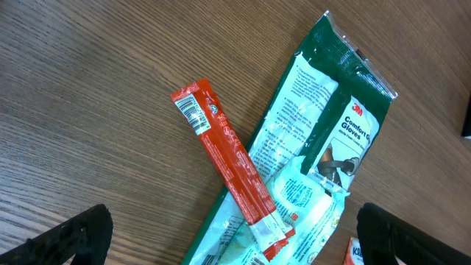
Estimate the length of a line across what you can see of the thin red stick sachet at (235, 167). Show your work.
Actual size ≈ 15.1 cm
Edge pixels: (187, 86), (283, 247)
Size in the image = √((283 - 187)² + (247 - 86)²) = 187 px
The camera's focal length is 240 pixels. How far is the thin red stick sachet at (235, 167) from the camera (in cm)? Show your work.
Depth = focal length × actual size / size in the image = 240 × 15.1 / 187 = 19.4 cm
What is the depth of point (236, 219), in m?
0.201
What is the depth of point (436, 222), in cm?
34.5
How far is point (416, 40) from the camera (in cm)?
28.7
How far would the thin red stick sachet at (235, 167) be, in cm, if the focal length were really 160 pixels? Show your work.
Depth = focal length × actual size / size in the image = 160 × 15.1 / 187 = 12.9 cm
